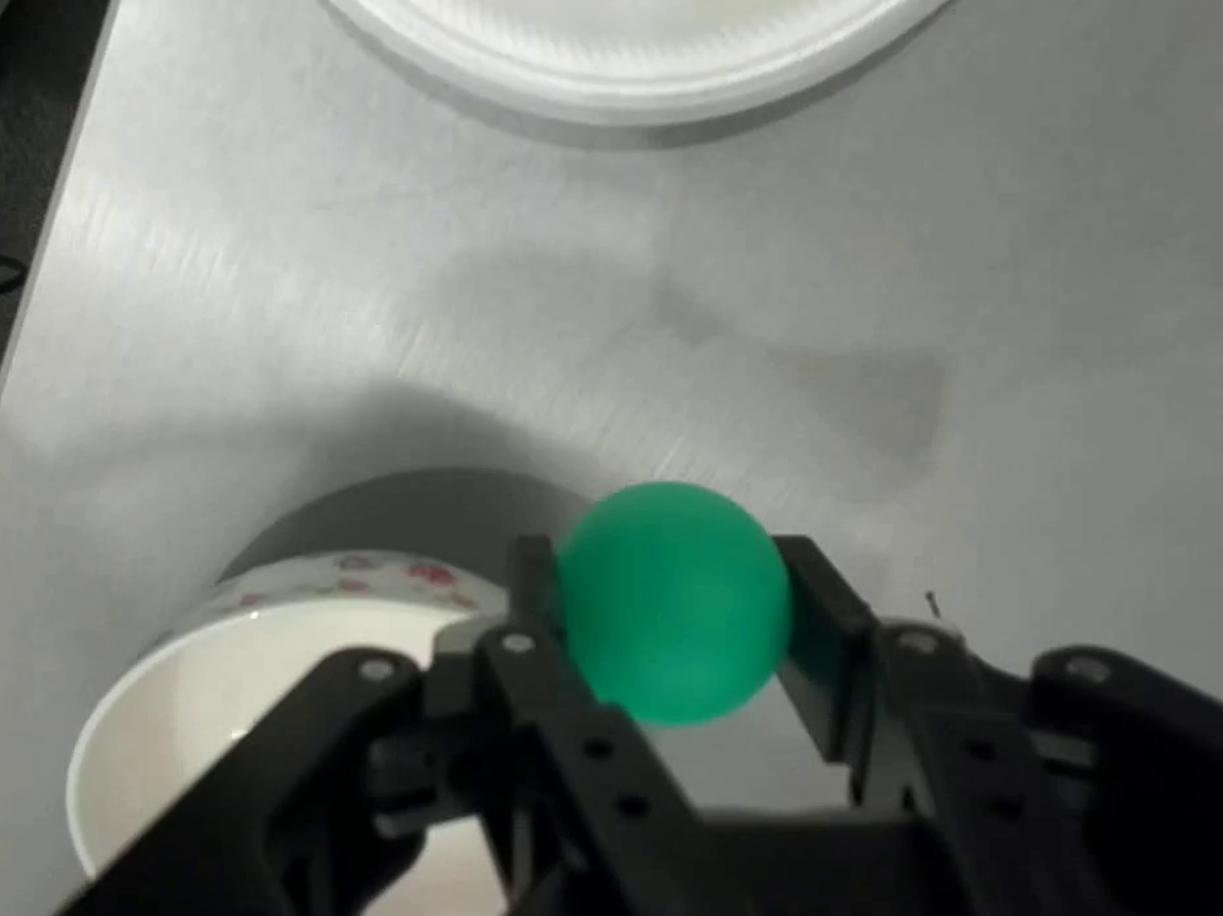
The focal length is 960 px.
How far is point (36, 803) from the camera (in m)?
0.39
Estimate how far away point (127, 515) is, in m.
0.33
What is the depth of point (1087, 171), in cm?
28.8
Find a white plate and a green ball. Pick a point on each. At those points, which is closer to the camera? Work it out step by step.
White plate: at (581, 60), depth ~ 24.7 cm
Green ball: at (667, 568), depth ~ 15.6 cm
Compare the depths: 15.6 < 24.7
Closer: green ball
